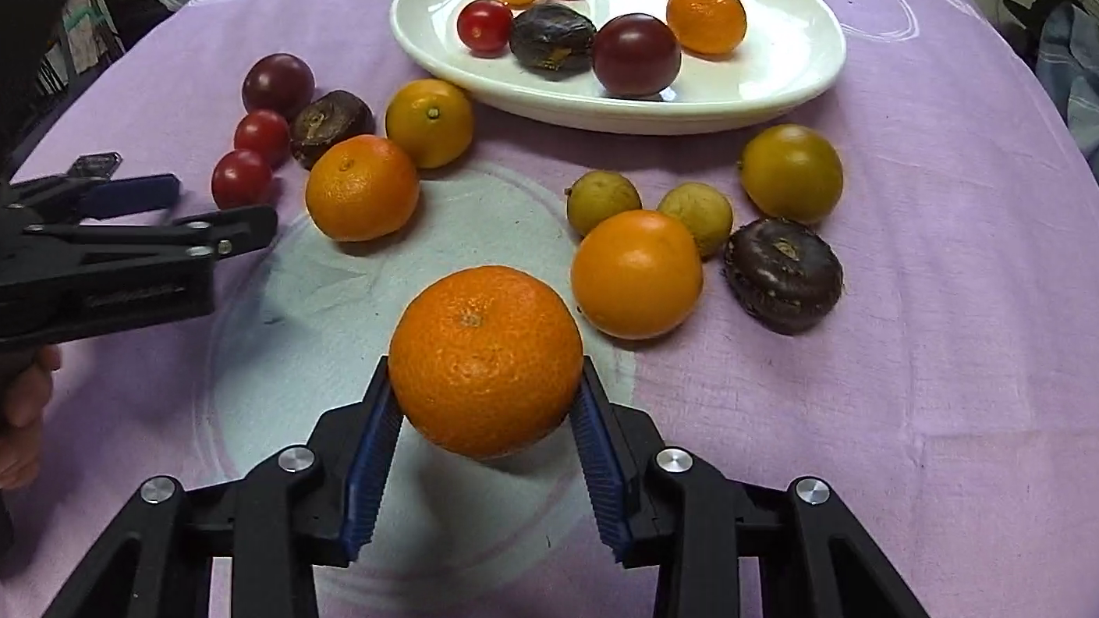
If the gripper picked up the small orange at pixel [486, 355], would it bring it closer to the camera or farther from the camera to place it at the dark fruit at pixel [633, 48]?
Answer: Farther
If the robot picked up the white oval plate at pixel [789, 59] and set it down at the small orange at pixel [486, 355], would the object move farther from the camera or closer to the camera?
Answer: Closer
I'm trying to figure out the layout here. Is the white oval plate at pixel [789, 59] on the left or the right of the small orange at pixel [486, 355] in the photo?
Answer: Right
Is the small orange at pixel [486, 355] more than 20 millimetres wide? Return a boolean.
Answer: True
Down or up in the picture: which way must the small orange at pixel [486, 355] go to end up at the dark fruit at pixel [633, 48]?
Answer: Up
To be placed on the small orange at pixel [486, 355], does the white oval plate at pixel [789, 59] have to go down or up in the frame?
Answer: Down
